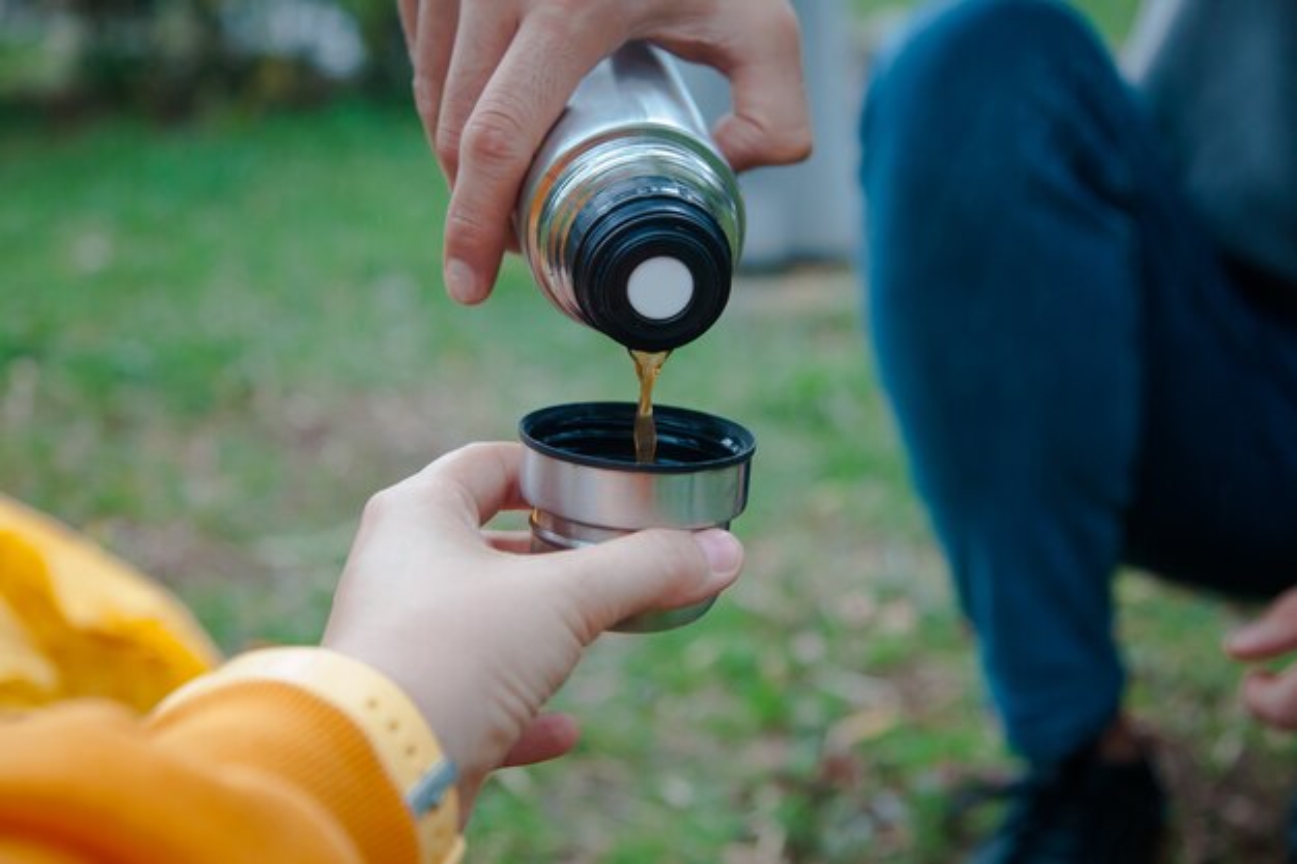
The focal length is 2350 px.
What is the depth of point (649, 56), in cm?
85.9
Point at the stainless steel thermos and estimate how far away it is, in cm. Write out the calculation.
Location: (632, 208)
Edges: (620, 50), (645, 349)
Span in the image = √((645 − 620)² + (349 − 50)²) = 300 px
Physical span ≈ 9.5 cm
Distance from the camera = focal length × physical span ÷ span in the image = 2350 × 9.5 ÷ 300 = 74.4 cm
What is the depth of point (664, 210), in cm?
72.3
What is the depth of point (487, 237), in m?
0.820
